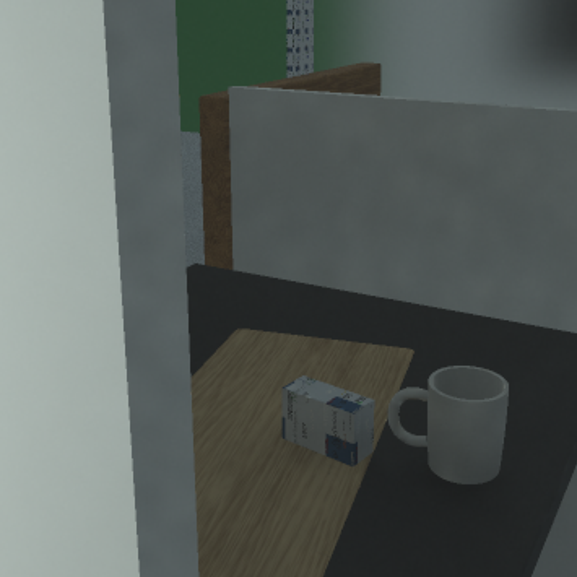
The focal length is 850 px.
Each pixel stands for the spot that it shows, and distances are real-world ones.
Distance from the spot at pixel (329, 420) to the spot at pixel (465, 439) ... 12.5 cm
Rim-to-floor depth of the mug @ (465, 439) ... 7.9 cm
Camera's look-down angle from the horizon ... 21 degrees
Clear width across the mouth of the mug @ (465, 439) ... 6.3 cm
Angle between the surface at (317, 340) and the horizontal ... 0 degrees
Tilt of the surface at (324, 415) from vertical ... 0 degrees
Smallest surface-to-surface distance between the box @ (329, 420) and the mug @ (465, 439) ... 1.4 cm
